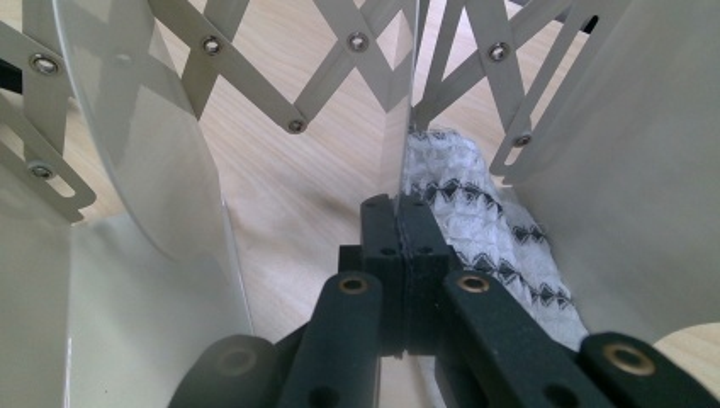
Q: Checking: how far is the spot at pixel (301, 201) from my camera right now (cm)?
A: About 22.9 cm.
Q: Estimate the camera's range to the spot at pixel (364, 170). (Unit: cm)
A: About 24.6 cm.
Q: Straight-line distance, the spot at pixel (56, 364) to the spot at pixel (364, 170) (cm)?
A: About 18.7 cm.
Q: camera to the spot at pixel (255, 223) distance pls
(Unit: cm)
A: About 21.9 cm.
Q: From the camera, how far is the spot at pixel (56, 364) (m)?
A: About 0.166 m.
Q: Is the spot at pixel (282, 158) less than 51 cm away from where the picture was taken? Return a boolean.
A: True
